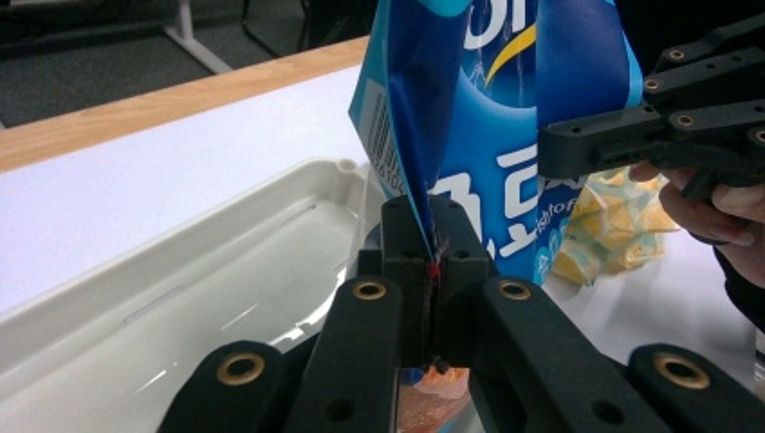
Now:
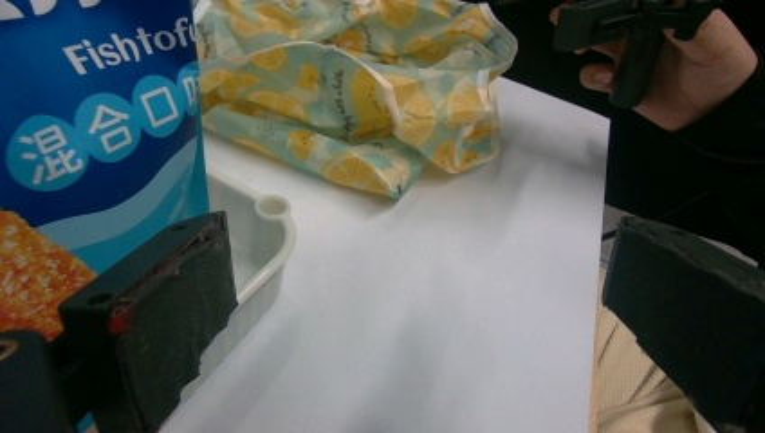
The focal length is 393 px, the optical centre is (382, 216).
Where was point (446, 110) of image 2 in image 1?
[643, 226]
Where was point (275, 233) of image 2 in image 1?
hidden
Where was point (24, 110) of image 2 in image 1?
moved
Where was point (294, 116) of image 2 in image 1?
hidden
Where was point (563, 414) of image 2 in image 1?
out of view
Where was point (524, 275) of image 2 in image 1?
hidden
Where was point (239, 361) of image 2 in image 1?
hidden
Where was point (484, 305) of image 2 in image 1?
hidden
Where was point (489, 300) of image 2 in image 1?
hidden
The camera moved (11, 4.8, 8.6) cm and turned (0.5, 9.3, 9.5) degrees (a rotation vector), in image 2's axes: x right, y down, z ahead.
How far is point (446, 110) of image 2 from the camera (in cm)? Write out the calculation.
Same point in image 1: (643, 226)
Lens distortion: small
Without the rotation = (643, 226) rotated by (-0.5, -9.3, -9.5) degrees = (558, 194)
Parallax in x = 558 - 446 = 112 px
Pixels from centre = 558 - 382 = 176 px
Depth = (focal length * move right - pixels from centre * move ahead) / parallax = (393 * 11 - 176 * 8.6) / 112 = (4323 - 1513.6) / 112 = 2809.4 / 112 = 25.1 cm
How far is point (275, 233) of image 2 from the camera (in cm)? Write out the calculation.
Same point in image 1: hidden, so can't triangulate
Depth by eye: about 18.1 cm
